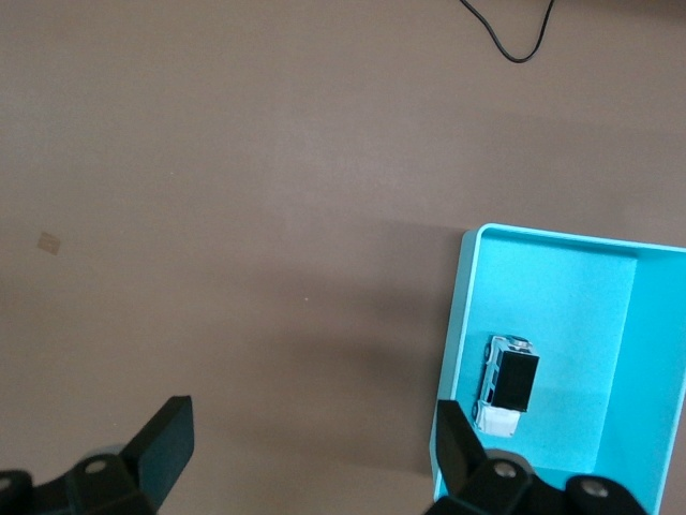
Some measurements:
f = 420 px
[request] How far back from the lens is the bin at column 450, row 354? Round it. Reply in plain English.
[reply] The camera is 19 in from the bin at column 450, row 354.
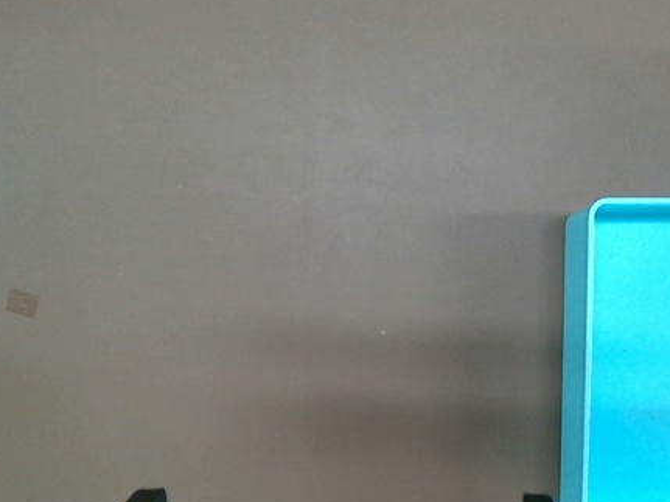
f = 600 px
[request] How far back from the lens is the turquoise bin at column 577, row 379? Round it. Reply in plain English.
[reply] The camera is 19 in from the turquoise bin at column 577, row 379.
